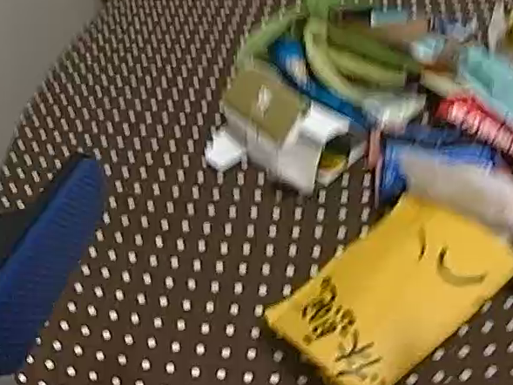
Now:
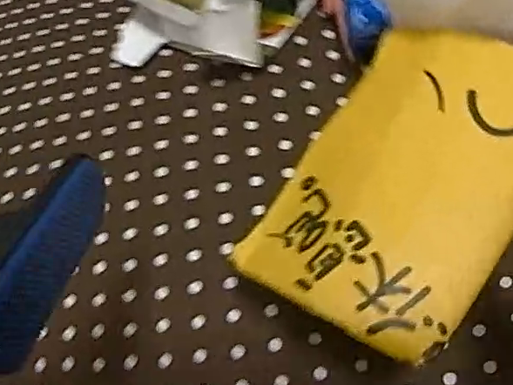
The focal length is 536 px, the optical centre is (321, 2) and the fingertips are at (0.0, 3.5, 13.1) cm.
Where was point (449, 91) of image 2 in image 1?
[430, 245]
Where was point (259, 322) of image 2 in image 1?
[268, 361]
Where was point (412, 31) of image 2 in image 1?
[418, 201]
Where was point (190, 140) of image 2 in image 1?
[250, 233]
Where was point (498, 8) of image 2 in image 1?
[478, 199]
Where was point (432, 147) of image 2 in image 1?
[410, 277]
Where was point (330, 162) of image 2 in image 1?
[343, 270]
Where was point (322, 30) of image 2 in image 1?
[362, 178]
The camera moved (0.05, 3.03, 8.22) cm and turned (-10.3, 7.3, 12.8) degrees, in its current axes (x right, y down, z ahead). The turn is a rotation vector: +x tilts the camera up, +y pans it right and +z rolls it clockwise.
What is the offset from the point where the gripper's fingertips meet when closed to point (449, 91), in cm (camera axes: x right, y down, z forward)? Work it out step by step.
Same point in image 1: (430, 245)
Lens distortion: too large to triangulate
Depth ≈ 14.5 cm
Right of the camera ≈ 3.6 cm
Down from the camera ≈ 2.5 cm
Offset = (right, down, depth) - fingertips = (3.6, 2.5, 14.5) - (0.0, 3.5, 13.1) = (3.6, -1.0, 1.4) cm
Would the fingertips close on that exact spot? no
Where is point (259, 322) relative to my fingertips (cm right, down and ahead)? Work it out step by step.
Same point in image 1: (268, 361)
Lens distortion: too large to triangulate
Depth ≈ 14.4 cm
Right of the camera ≈ -1.9 cm
Down from the camera ≈ 9.9 cm
Offset = (right, down, depth) - fingertips = (-1.9, 9.9, 14.4) - (0.0, 3.5, 13.1) = (-1.9, 6.4, 1.3) cm
Would the fingertips close on that exact spot? no
